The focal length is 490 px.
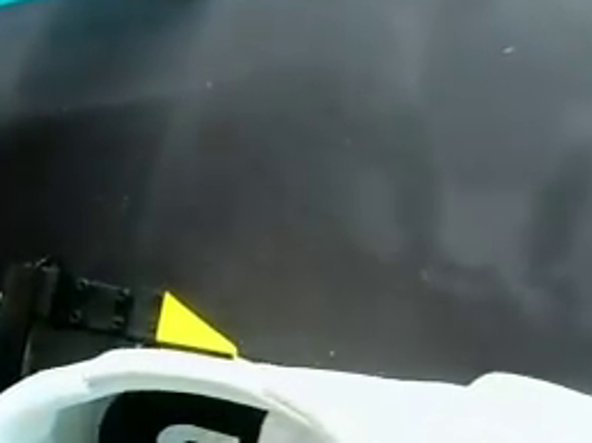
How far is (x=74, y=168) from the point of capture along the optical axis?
27.2 cm

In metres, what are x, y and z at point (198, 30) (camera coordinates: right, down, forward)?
(-0.067, -0.128, 0.300)

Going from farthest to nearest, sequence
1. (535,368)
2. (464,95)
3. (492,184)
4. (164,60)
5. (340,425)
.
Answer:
(164,60) → (464,95) → (492,184) → (535,368) → (340,425)

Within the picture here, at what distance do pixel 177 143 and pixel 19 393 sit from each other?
0.177m

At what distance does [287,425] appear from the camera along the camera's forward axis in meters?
0.135

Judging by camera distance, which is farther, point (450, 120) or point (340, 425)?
point (450, 120)

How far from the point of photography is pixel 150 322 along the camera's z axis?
0.628ft

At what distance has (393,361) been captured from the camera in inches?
8.76

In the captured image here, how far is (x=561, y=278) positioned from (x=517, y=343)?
0.149 ft

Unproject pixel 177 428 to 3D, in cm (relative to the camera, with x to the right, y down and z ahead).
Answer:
(-4.9, 7.9, 17.5)

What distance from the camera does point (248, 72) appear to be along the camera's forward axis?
0.933ft

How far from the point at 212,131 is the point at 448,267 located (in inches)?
5.91

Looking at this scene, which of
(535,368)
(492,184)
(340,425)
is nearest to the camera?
(340,425)

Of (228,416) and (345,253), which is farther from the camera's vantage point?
(345,253)

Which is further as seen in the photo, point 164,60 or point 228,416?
point 164,60

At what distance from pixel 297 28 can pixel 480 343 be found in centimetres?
21.9

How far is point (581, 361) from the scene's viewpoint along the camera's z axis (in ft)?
0.705

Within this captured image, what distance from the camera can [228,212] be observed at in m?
0.254

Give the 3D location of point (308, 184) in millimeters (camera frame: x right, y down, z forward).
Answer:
(6, -20, 256)

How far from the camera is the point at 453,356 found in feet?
0.725

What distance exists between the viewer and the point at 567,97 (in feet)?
0.886

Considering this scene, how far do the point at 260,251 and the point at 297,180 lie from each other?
43 mm

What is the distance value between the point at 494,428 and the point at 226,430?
4.07 inches
